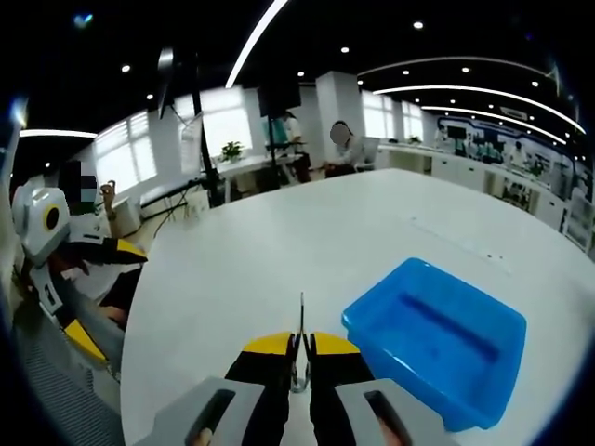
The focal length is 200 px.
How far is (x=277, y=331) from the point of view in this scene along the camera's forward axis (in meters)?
0.20

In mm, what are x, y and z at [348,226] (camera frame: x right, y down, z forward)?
(99, -25, 396)

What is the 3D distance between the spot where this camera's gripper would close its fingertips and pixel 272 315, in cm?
10.4

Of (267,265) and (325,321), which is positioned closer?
(325,321)

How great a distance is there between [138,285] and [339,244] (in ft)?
1.31

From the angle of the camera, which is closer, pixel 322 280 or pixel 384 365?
pixel 384 365

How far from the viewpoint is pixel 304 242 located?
360mm

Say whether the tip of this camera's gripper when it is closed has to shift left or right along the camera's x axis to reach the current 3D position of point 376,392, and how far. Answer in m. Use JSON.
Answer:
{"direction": "right", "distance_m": 0.021}

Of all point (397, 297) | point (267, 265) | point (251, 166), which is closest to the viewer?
point (397, 297)

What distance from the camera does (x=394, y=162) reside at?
2.72 metres

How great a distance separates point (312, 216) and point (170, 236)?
0.40 m

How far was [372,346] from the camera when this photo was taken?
0.13 meters

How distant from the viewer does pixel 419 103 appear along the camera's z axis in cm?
420.1

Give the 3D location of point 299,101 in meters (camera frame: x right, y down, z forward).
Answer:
(-0.001, -1.192, 1.413)

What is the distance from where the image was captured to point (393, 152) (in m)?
2.64

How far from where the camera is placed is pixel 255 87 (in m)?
3.58

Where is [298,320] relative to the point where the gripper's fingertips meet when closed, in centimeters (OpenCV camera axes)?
(-0.5, 3.0, 8.3)

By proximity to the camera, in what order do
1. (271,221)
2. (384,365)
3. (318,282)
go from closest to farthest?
(384,365), (318,282), (271,221)

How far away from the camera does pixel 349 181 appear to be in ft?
2.41

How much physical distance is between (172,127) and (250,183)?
2.68 meters

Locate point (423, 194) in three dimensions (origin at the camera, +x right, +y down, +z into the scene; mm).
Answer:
(404, -144, 541)

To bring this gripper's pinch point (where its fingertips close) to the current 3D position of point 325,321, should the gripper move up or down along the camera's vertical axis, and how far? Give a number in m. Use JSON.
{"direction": "down", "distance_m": 0.030}

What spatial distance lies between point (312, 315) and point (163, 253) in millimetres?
385

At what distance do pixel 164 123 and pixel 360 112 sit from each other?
4.42 m

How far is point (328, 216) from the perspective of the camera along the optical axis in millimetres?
448

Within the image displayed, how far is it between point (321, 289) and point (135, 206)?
4979 mm

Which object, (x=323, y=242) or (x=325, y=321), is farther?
(x=323, y=242)
